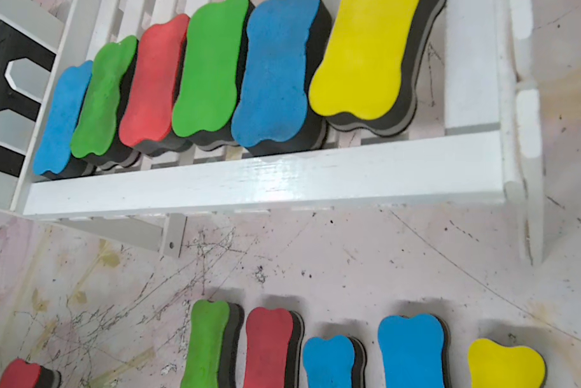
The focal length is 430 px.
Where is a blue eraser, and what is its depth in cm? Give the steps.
Pixel: (410, 339)
Edges: (386, 386), (447, 381)
Size in the image = sqrt((447 - 386)^2 + (386 - 381)^2) = 61 px
Actual size ≈ 3.4 cm
Depth = focal length * actual size / size in the image = 430 * 3.4 / 61 = 24.0 cm
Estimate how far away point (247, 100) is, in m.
0.19
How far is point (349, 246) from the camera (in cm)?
31.1
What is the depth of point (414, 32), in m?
0.16
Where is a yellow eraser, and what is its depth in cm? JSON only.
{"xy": [508, 368], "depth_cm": 22.4}
